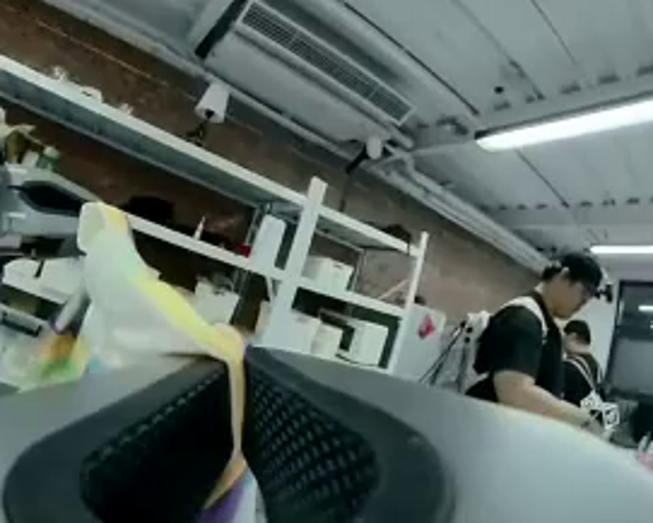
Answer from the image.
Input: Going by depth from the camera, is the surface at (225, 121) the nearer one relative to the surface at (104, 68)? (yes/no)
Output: no
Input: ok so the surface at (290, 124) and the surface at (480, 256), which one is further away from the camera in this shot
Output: the surface at (480, 256)
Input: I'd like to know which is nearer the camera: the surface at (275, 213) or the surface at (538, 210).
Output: the surface at (275, 213)
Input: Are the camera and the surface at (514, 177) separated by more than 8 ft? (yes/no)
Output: yes
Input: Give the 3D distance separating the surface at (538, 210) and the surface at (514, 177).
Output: 2.9 ft
